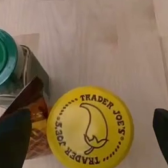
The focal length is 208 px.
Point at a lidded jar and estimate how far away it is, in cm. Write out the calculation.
Location: (89, 129)
Endpoints: (46, 130), (133, 130)
Span in pixels = 133 - 46 = 87 px
True span ~ 4.7 cm
Depth = focal length * true span / span in pixels = 208 * 4.7 / 87 = 11.2 cm
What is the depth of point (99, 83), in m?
0.228
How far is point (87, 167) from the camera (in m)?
0.107
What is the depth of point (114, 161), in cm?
10.7
